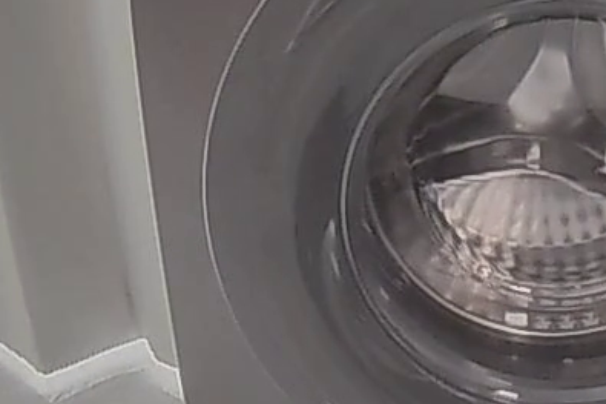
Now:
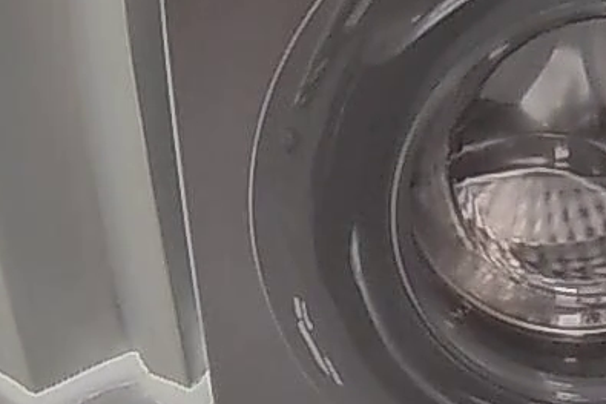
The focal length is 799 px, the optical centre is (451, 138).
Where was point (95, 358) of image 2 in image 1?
[106, 343]
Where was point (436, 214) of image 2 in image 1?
[406, 215]
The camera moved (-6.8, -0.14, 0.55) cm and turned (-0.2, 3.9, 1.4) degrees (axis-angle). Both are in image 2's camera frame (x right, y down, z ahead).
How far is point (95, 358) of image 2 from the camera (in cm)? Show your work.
In image 1: (106, 343)
Lens distortion: too large to triangulate
Estimated depth ≈ 108.5 cm
